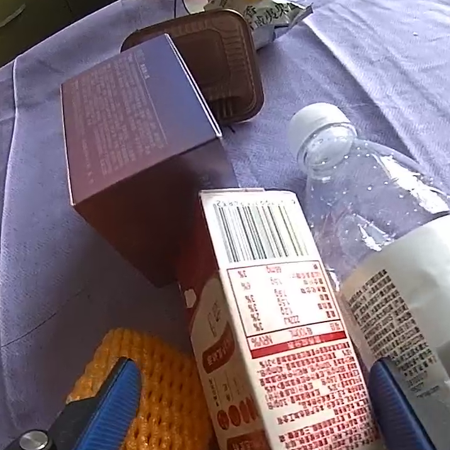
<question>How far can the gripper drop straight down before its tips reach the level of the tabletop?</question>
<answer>roughly 3.1 centimetres</answer>
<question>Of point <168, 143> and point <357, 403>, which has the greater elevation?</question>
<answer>point <168, 143></answer>
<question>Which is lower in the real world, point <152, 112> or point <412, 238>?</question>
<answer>point <412, 238></answer>
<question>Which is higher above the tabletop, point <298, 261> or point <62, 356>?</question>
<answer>point <298, 261></answer>
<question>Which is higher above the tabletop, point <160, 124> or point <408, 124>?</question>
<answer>point <160, 124></answer>
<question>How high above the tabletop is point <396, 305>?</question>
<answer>roughly 5.3 centimetres</answer>
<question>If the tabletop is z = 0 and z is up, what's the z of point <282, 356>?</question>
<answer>roughly 5.9 centimetres</answer>
